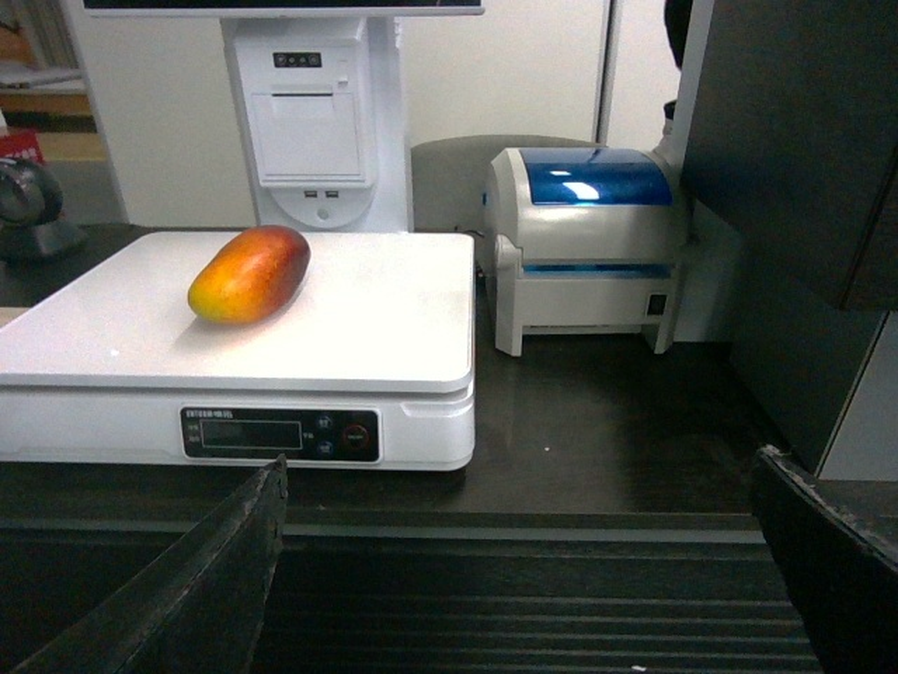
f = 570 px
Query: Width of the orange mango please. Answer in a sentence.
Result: To fit around the orange mango, the fingers should spread 59mm.
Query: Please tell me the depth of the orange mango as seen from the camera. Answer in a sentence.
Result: Looking through the camera, the orange mango is about 405mm away.
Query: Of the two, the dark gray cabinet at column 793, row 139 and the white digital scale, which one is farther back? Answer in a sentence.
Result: For the dark gray cabinet at column 793, row 139 versus the white digital scale, the deeper object is the white digital scale.
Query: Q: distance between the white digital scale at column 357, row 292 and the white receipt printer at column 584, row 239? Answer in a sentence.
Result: Going straight from the white digital scale at column 357, row 292 to the white receipt printer at column 584, row 239 covers 202mm.
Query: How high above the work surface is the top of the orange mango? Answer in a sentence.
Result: The top of the orange mango is 144mm above the work surface.
